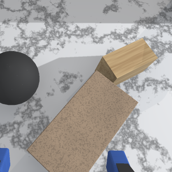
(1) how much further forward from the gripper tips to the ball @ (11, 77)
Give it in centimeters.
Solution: I'd say 10.0cm.
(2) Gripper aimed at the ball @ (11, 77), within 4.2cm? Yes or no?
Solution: No.
